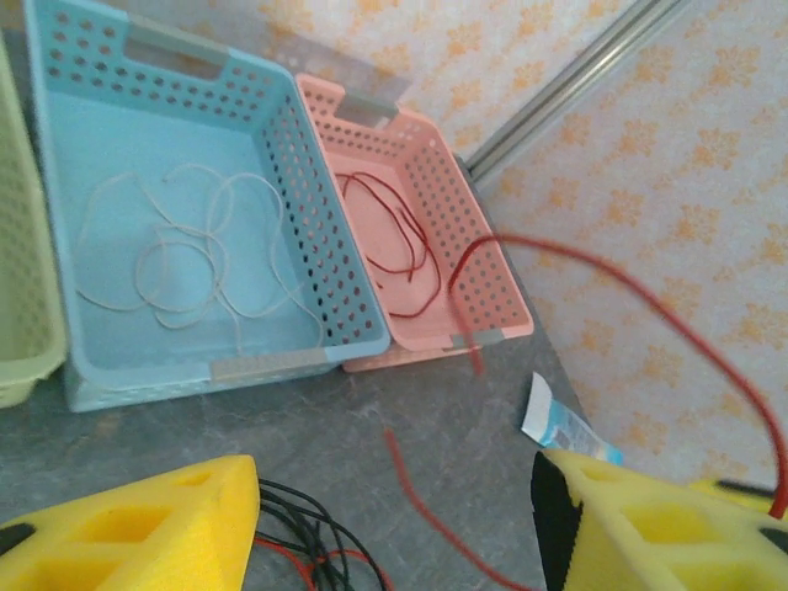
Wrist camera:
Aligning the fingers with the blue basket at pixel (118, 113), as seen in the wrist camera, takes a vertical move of 34 mm up.
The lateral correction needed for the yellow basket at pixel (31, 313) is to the left.
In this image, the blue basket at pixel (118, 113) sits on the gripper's left.
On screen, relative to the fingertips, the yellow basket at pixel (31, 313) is higher.
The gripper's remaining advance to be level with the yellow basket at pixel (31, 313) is 160 mm.
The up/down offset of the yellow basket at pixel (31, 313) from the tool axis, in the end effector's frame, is 50 mm down.
